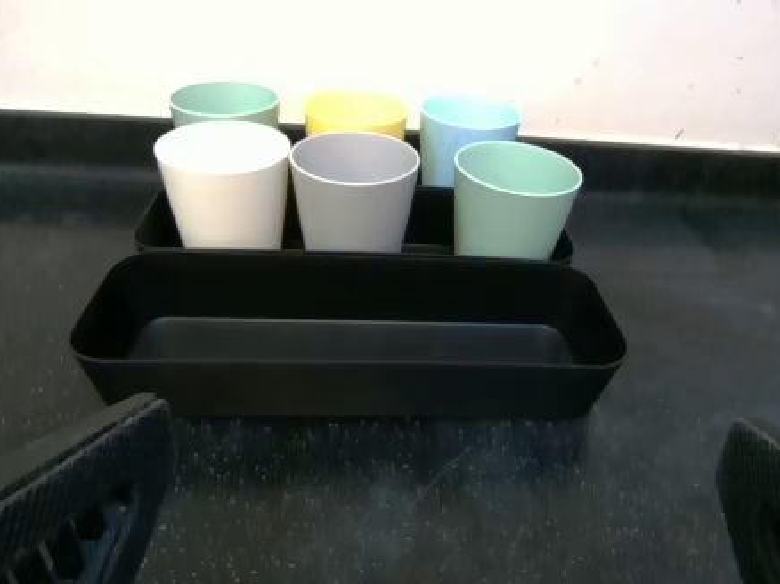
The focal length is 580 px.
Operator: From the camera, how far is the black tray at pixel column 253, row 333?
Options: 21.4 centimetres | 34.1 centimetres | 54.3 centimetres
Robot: 34.1 centimetres
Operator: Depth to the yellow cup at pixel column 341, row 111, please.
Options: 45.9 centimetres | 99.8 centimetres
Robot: 45.9 centimetres
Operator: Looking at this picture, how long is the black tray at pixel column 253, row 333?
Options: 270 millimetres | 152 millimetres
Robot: 270 millimetres
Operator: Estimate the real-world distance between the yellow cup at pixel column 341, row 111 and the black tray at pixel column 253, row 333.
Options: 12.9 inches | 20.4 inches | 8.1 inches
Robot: 8.1 inches
